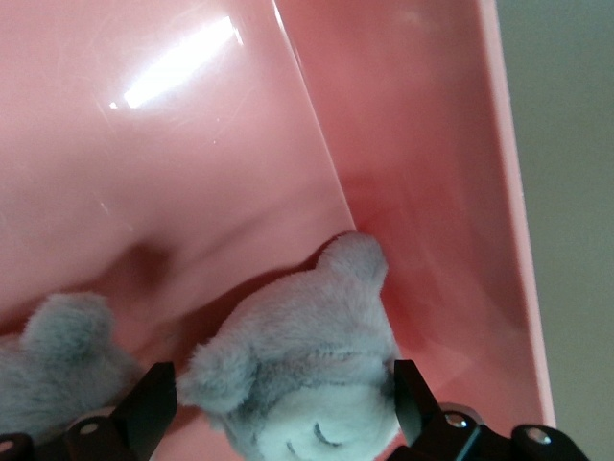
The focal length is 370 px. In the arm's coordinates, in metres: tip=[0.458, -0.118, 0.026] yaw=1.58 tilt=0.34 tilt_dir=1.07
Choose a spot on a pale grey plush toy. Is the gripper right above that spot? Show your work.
Pale grey plush toy: at (293, 376)
Going straight down, the gripper lands at: (284, 367)
Gap right in the picture ≈ -0.004 m
Gap up in the picture ≈ 0.018 m (as if seen from straight overhead; perspective puts the point's pixel below the landing spot)
Picture right, in the arm's axes = (cos(yaw), sin(yaw)) = (cos(1.58), sin(1.58)) = (-0.009, 1.000)
Picture up, in the arm's axes = (-sin(yaw), cos(yaw)) = (-1.000, -0.009)
Move = gap right · picture right + gap up · picture up = -0.004 · (-0.009, 1.000) + 0.018 · (-1.000, -0.009) = (-0.018, -0.004) m
Goal = tip + move = (0.458, -0.118) + (-0.018, -0.004) = (0.440, -0.122) m
Length of the move = √((-0.018)² + (-0.004)²) = 0.018 m
Lined up (within 0.02 m)? 0.018 < 0.02, so yes
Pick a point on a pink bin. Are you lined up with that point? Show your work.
Pink bin: at (165, 189)
Going straight down, the gripper lands at: (284, 367)
Gap right in the picture ≈ -0.042 m
Gap up in the picture ≈ 0.077 m
Picture right, in the arm's axes = (cos(yaw), sin(yaw)) = (cos(1.58), sin(1.58)) = (-0.009, 1.000)
Picture up, in the arm's axes = (-sin(yaw), cos(yaw)) = (-1.000, -0.009)
Move = gap right · picture right + gap up · picture up = -0.042 · (-0.009, 1.000) + 0.077 · (-1.000, -0.009) = (-0.077, -0.043) m
Goal = tip + move = (0.458, -0.118) + (-0.077, -0.043) = (0.381, -0.161) m
Length of the move = √((-0.077)² + (-0.043)²) = 0.088 m
Lined up (within 0.02 m)? 0.088 ≥ 0.02, so no
